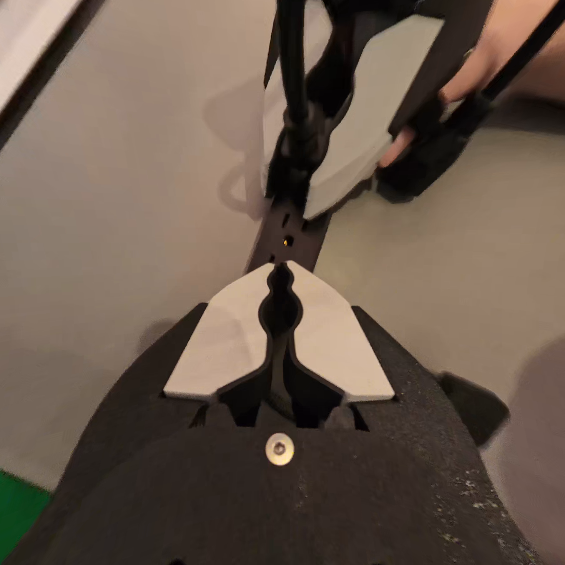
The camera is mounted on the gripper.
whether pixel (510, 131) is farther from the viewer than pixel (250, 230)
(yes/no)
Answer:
Yes
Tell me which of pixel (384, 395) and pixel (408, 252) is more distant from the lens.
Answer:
pixel (408, 252)
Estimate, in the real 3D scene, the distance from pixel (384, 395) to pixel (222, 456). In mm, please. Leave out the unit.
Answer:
43
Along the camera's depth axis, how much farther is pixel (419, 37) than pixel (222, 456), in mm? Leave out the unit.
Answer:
49
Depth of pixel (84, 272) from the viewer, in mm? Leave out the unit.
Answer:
161
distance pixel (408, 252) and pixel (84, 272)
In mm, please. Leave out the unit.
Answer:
234
